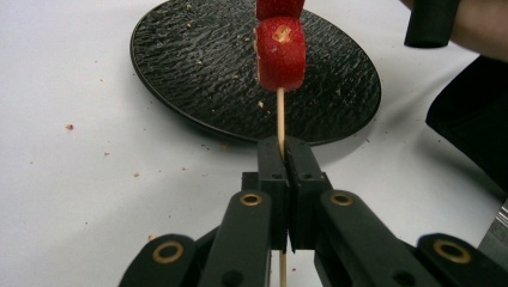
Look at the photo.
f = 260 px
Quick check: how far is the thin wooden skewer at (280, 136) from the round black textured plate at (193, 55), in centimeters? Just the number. 14.3
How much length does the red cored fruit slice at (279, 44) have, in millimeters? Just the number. 25
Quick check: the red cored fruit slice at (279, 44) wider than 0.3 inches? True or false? True
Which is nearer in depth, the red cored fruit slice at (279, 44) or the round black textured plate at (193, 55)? red cored fruit slice
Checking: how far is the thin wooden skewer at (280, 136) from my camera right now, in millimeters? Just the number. 107
